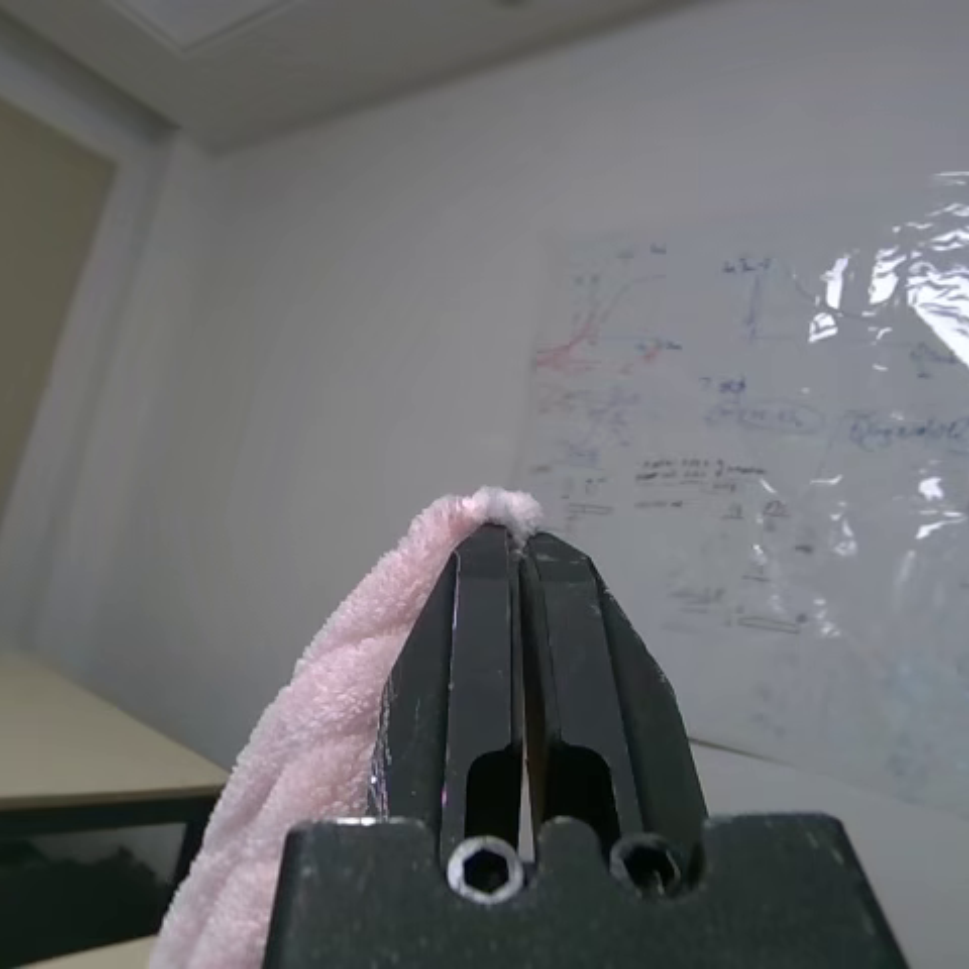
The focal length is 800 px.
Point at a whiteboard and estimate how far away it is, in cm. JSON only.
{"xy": [846, 422], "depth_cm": 126.7}
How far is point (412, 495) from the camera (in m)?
1.800
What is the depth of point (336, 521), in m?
1.933
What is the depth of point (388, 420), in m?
1.897
